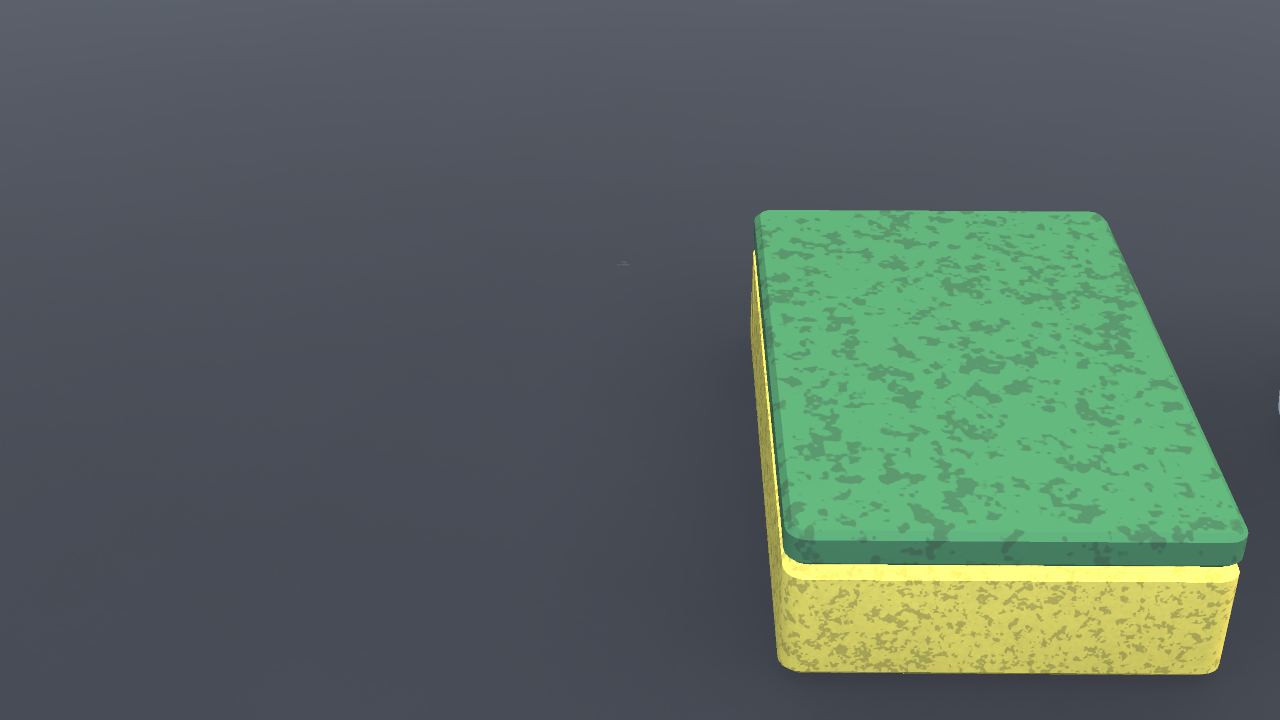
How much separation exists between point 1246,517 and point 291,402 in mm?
168

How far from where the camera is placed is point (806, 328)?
29.9cm

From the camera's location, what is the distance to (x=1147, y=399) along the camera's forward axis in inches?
11.06

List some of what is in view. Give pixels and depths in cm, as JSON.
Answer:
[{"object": "sponge", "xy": [979, 452], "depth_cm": 26.9}]

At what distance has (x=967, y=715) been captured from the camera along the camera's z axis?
0.260m

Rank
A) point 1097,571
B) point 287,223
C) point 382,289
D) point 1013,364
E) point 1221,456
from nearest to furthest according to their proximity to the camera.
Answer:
point 1097,571 < point 1013,364 < point 1221,456 < point 382,289 < point 287,223

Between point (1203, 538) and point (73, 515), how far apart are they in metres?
0.180

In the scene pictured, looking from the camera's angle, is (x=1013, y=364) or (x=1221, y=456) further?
(x=1221, y=456)

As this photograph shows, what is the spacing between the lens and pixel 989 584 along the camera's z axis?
0.839ft

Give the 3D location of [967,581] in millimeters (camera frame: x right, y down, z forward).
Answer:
(46, 31, 256)

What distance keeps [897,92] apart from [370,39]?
14.0 centimetres

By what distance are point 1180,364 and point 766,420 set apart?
0.093m

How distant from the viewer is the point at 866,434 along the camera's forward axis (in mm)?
273

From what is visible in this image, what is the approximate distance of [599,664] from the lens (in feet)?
0.882

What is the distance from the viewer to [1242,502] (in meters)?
0.304

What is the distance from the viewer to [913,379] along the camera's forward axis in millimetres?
286

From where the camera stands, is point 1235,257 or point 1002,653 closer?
point 1002,653

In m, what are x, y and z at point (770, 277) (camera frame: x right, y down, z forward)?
(0.023, -0.014, 0.314)
